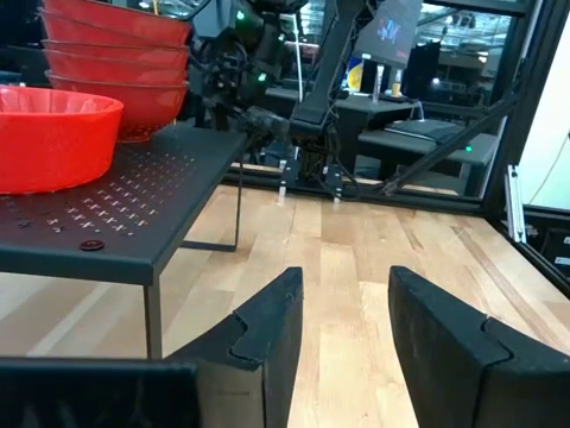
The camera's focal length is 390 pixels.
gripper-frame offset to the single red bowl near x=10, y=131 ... 156 mm to the left / 32 mm up / 93 mm forward
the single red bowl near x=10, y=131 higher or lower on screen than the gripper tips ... higher
